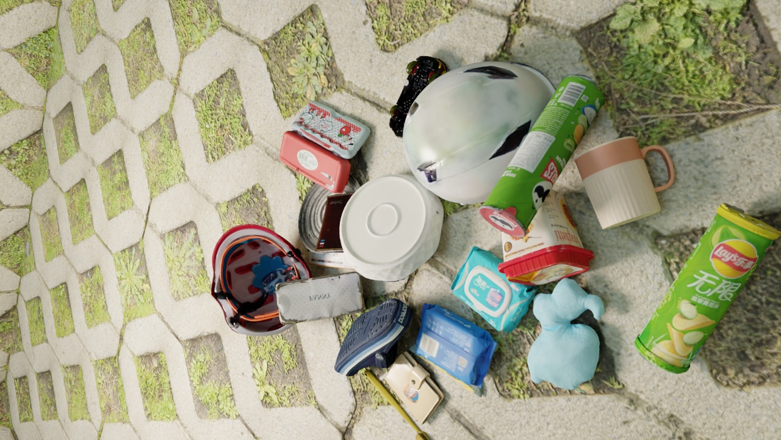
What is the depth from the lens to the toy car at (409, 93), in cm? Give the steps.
Opposite edges: (438, 58), (390, 128)
Real span parallel to the image plane ~ 15.2 cm
Apparent span = sqrt((438 - 390)**2 + (128 - 58)**2) = 85 px
Focal length ~ 560 px
Distance = focal length * real span / apparent span = 560 * 15.2 / 85 = 100.1 cm
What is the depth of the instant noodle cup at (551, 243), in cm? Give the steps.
Opposite edges: (498, 269), (576, 228)
Real span parallel to the image plane ~ 13.2 cm
Apparent span = sqrt((576 - 498)**2 + (269 - 228)**2) = 88 px
Distance = focal length * real span / apparent span = 560 * 13.2 / 88 = 84.0 cm
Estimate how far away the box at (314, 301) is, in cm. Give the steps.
Opposite edges: (276, 304), (362, 291)
Real span parallel to the image plane ~ 17.2 cm
Apparent span = sqrt((362 - 276)**2 + (304 - 291)**2) = 87 px
Distance = focal length * real span / apparent span = 560 * 17.2 / 87 = 110.7 cm
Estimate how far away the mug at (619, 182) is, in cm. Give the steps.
Opposite edges: (586, 193), (672, 162)
Real span parallel to the image plane ~ 12.5 cm
Apparent span = sqrt((672 - 586)**2 + (193 - 162)**2) = 91 px
Distance = focal length * real span / apparent span = 560 * 12.5 / 91 = 76.9 cm
